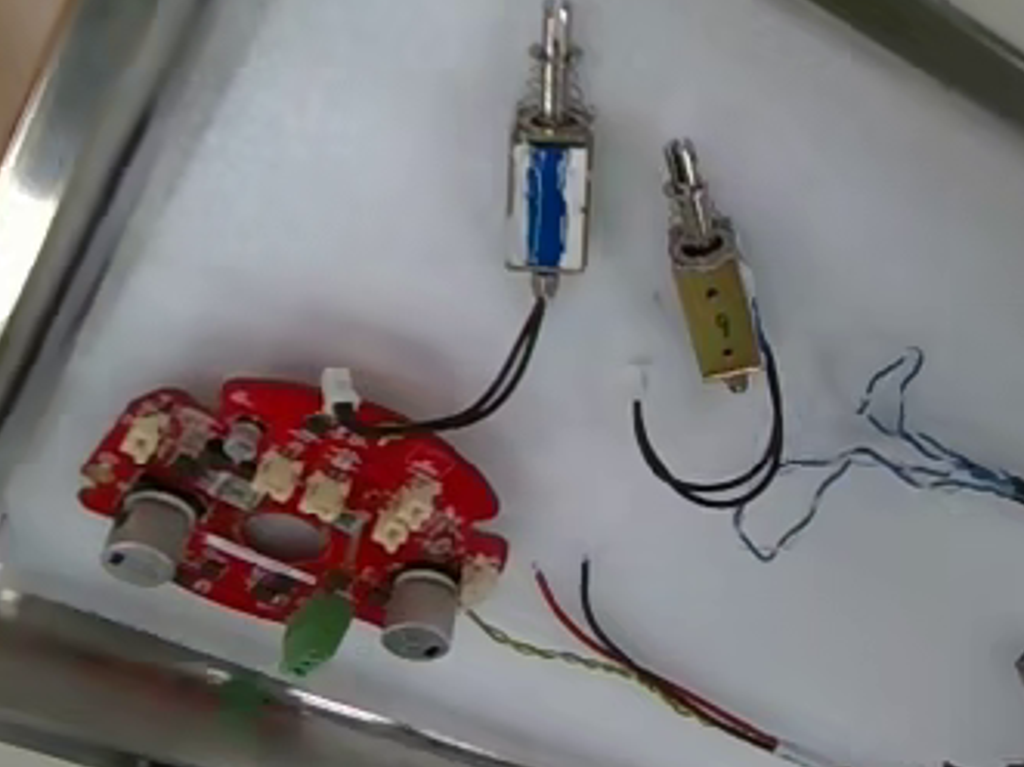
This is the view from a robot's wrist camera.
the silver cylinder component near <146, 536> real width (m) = 0.015
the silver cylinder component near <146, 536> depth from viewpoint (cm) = 25.7
